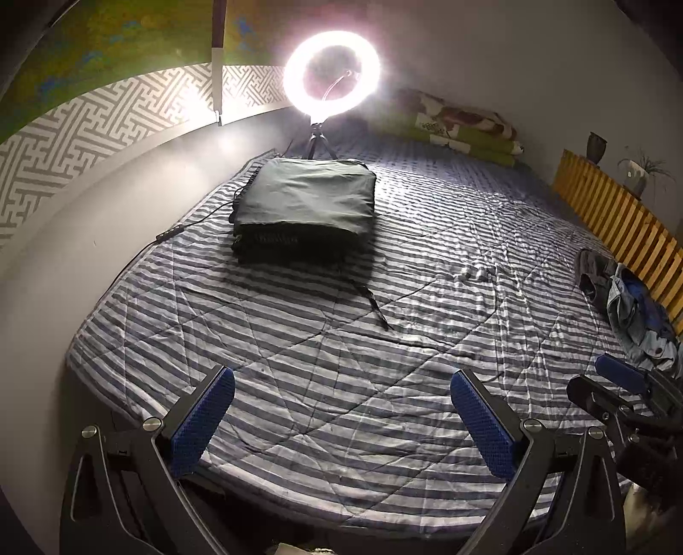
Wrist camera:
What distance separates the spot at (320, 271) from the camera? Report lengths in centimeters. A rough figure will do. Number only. 43
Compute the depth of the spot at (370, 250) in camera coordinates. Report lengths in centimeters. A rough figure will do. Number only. 47
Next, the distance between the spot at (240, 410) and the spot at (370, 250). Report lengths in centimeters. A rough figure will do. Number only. 34
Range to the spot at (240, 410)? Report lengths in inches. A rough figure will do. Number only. 10
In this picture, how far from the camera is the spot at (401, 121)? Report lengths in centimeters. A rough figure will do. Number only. 125
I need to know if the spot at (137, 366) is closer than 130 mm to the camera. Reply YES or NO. NO.
